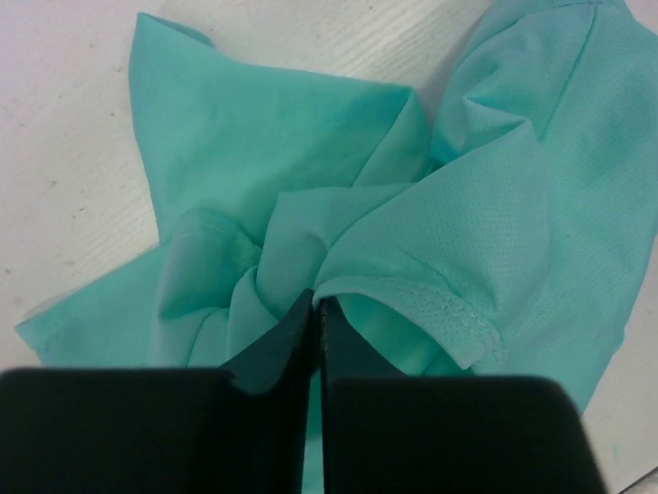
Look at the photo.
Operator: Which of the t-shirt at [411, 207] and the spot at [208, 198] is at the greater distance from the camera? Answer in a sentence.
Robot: Of the t-shirt at [411, 207] and the spot at [208, 198], the more distant from the viewpoint is the spot at [208, 198].
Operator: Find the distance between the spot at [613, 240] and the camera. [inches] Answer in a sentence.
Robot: The spot at [613, 240] lies at roughly 5 inches from the camera.
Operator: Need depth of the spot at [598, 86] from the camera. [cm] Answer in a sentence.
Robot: In camera coordinates, the spot at [598, 86] has a depth of 13 centimetres.
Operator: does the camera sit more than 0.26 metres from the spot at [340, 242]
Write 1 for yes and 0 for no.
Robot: 0
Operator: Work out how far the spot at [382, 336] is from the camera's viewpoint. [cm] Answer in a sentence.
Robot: The depth of the spot at [382, 336] is 14 centimetres.
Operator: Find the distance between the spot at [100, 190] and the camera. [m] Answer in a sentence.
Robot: Along the camera's viewing axis, the spot at [100, 190] is 0.20 metres out.
